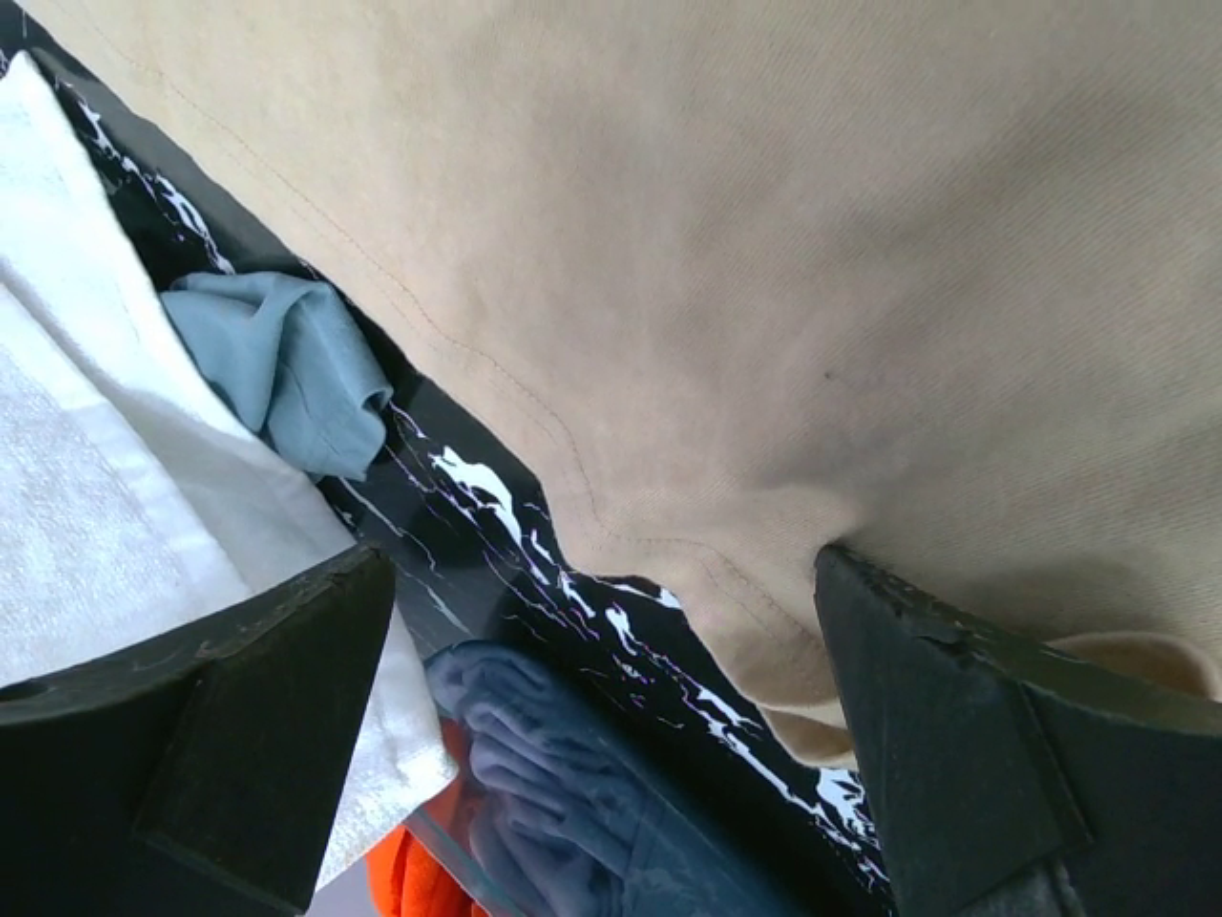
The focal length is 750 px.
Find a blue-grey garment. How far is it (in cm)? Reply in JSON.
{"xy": [277, 344], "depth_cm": 24.6}
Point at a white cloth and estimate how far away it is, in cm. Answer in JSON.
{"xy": [149, 514], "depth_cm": 26.2}
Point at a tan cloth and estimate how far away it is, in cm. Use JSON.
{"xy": [787, 276], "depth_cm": 11.7}
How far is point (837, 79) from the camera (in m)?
0.10
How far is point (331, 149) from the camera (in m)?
0.18
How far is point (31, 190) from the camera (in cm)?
28.7
